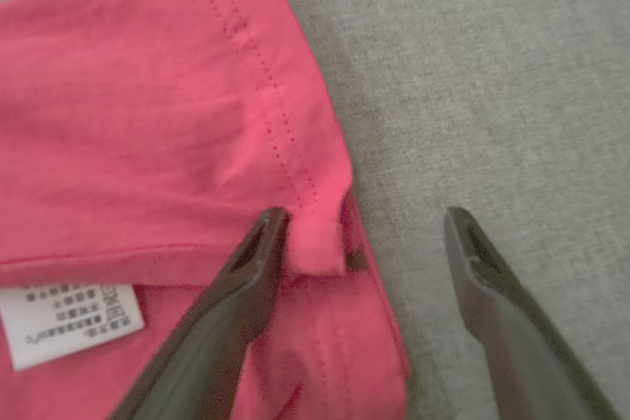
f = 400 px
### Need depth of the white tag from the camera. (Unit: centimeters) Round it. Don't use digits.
Nine centimetres

